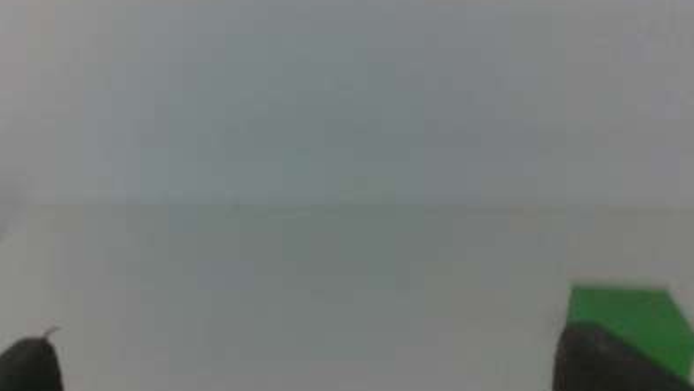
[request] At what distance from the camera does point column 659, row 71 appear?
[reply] 64.1 cm
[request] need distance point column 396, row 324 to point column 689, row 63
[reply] 32.7 cm
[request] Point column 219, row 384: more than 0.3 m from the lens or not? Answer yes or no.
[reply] yes
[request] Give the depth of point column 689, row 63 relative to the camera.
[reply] 63.8 cm
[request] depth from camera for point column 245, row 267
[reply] 54.9 cm
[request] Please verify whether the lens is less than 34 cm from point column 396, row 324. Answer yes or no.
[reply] no
